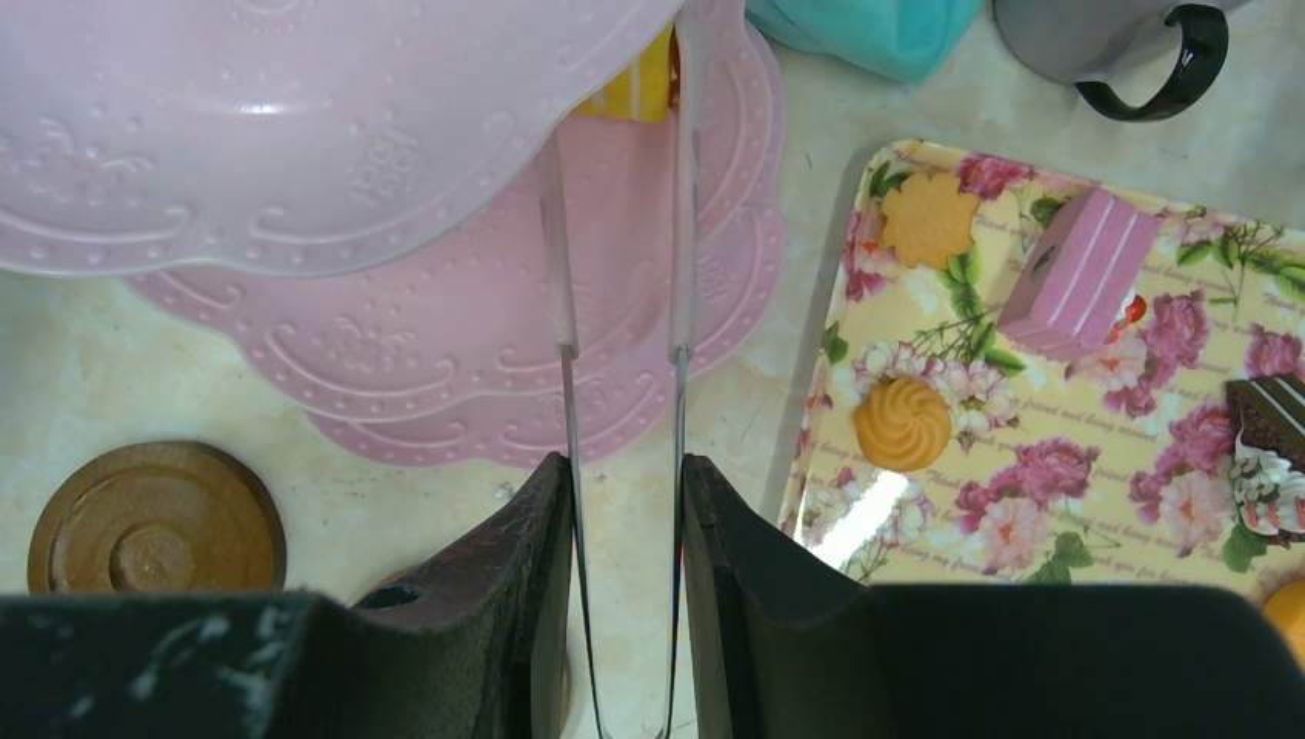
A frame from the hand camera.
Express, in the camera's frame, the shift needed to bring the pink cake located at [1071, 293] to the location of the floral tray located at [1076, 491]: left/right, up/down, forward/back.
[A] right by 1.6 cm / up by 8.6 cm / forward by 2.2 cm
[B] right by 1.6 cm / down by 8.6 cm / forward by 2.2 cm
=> [B] right by 1.6 cm / down by 8.6 cm / forward by 2.2 cm
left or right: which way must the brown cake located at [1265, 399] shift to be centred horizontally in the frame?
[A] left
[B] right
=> [A] left
